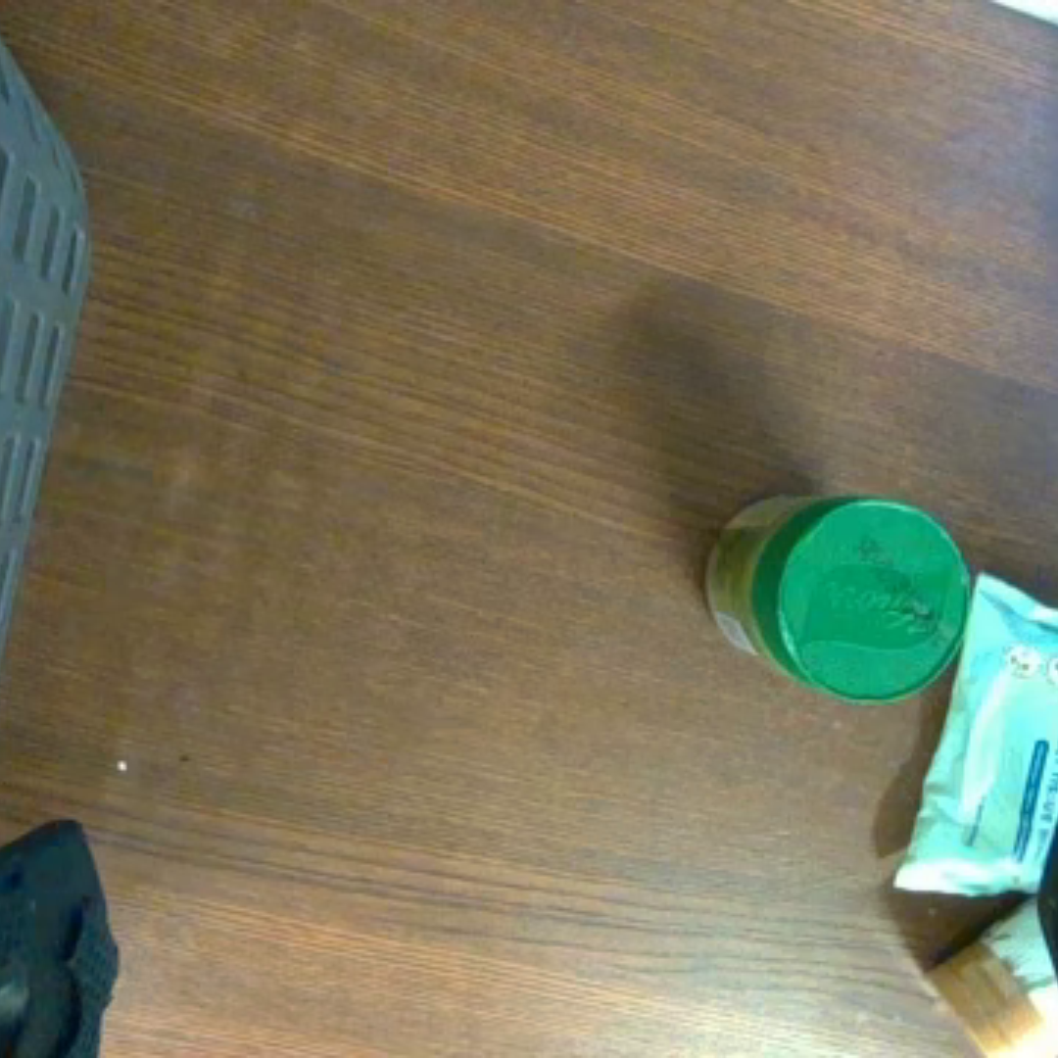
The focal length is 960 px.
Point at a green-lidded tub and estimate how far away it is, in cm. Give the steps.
Position in the image: (833, 571)
Endpoints: (837, 498), (837, 695)
Apparent span = 695 - 498 = 197 px
Actual span ≈ 6.4 cm
Distance = focal length · actual span / apparent span = 960 · 6.4 / 197 = 31.2 cm
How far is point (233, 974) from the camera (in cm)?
36.0
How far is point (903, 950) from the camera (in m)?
0.401
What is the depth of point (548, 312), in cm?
37.1
